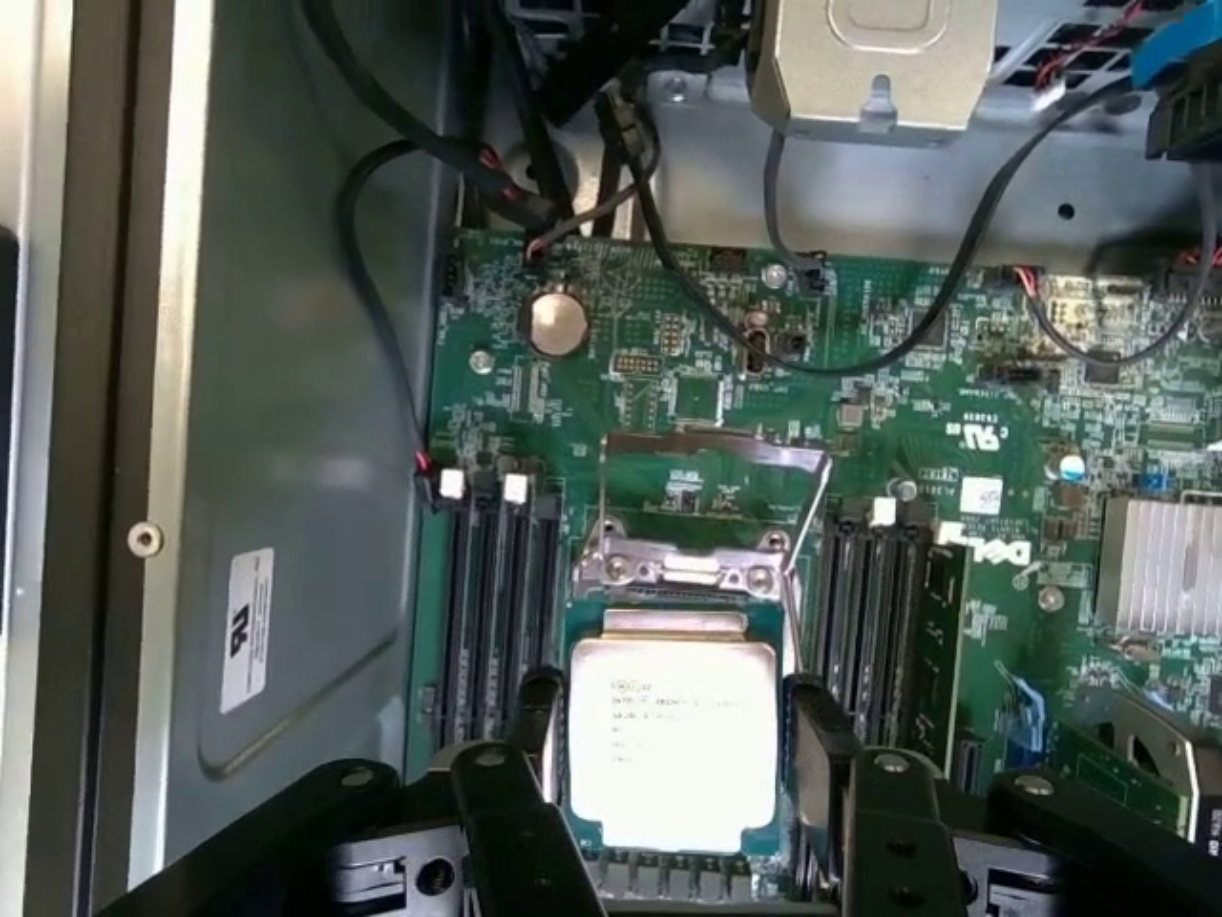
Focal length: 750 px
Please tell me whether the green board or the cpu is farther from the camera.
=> The green board
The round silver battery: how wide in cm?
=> 2.1 cm
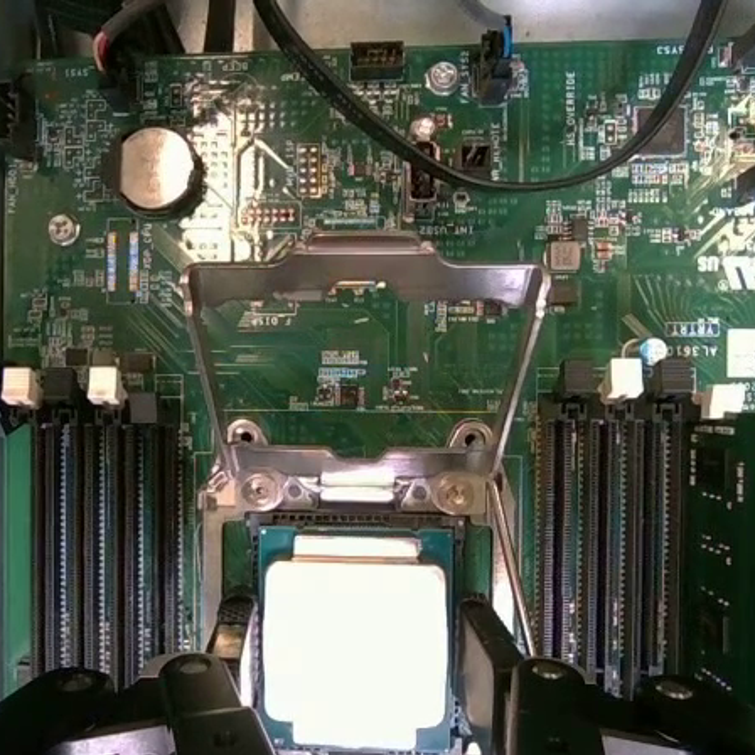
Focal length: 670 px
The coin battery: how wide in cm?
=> 2.1 cm
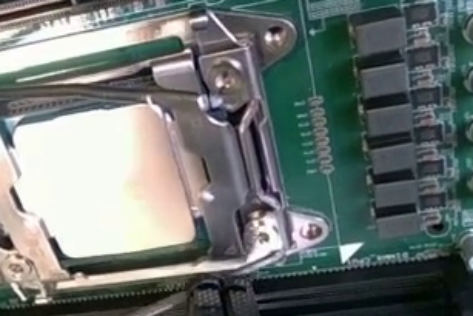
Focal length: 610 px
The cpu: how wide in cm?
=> 4.4 cm
